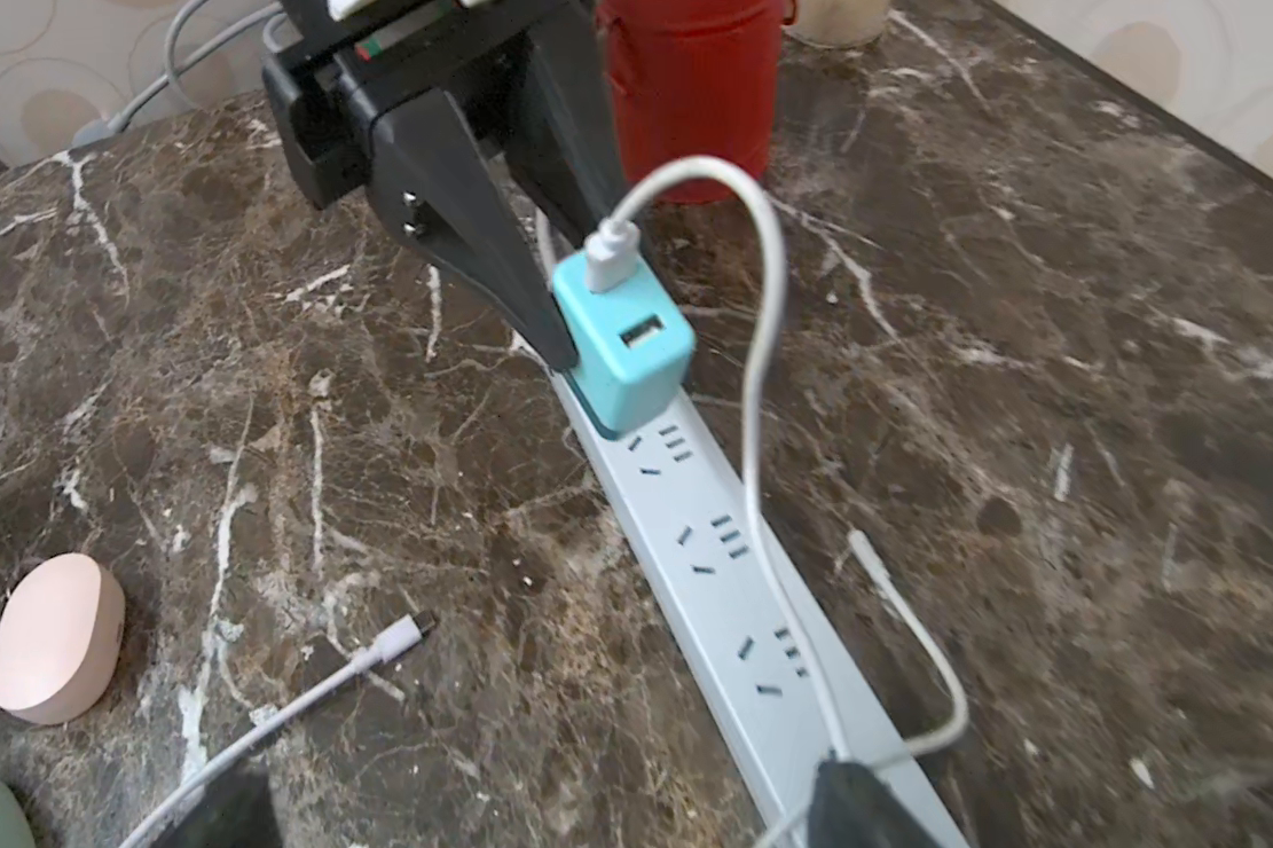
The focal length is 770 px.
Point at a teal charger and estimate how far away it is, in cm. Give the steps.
Location: (627, 366)
Endpoints: (579, 357), (675, 304)
Span in pixels = √((675 − 579)² + (357 − 304)²) = 110 px
Actual span ≈ 2.9 cm
Distance = focal length × actual span ÷ span in pixels = 770 × 2.9 ÷ 110 = 20.3 cm
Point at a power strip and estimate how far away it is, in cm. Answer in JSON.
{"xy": [741, 593], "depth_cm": 26.2}
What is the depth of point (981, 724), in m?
0.26
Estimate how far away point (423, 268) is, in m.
0.43
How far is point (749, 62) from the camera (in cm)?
37.9
